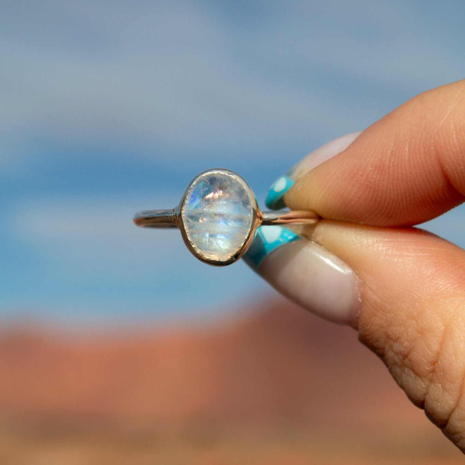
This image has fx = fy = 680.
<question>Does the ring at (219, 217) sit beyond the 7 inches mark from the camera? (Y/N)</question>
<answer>N</answer>
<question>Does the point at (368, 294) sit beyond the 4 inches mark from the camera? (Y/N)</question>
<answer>N</answer>
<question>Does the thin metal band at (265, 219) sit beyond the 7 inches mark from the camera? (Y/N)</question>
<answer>N</answer>
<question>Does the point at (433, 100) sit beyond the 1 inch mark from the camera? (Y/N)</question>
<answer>Y</answer>
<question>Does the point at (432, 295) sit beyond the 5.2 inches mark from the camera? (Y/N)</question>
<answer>N</answer>
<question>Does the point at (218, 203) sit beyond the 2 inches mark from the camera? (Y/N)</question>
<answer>Y</answer>
